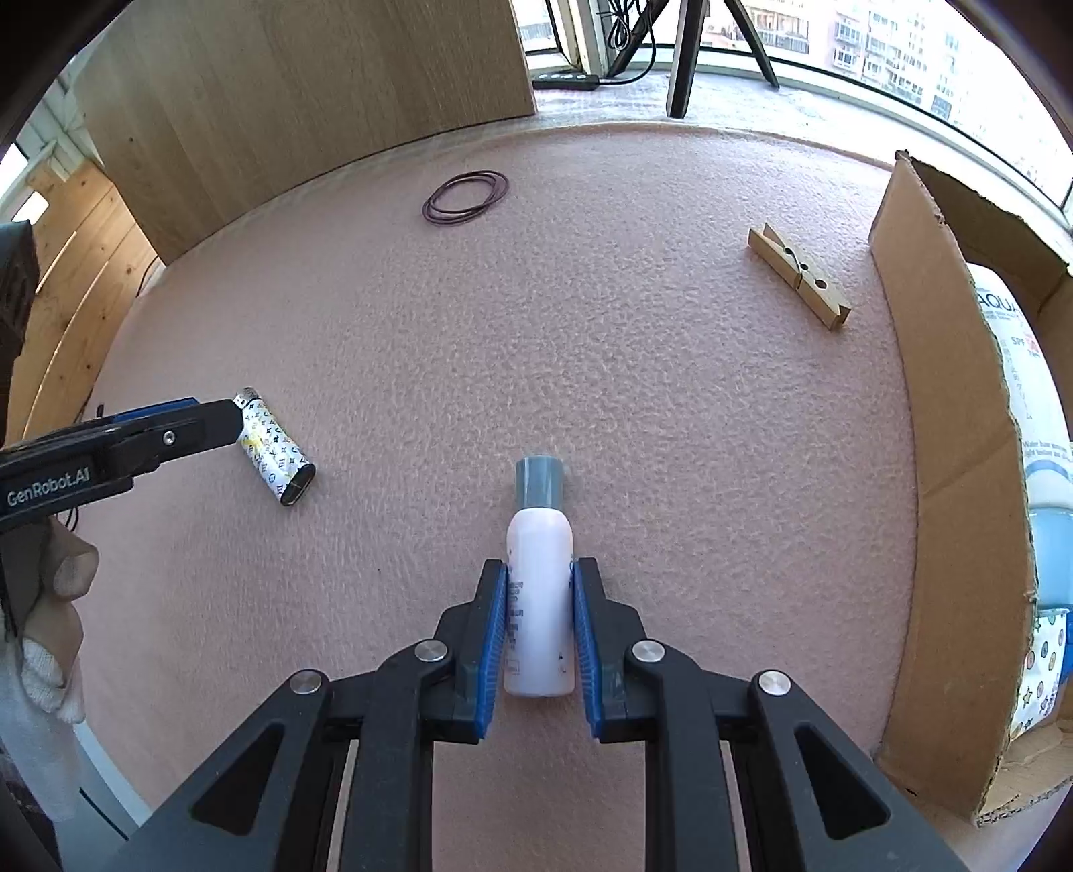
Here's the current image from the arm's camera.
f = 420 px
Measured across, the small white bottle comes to 1.7 centimetres.
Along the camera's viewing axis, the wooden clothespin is 13.6 centimetres out.
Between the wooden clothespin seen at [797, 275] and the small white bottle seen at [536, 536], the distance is 15.0 centimetres.
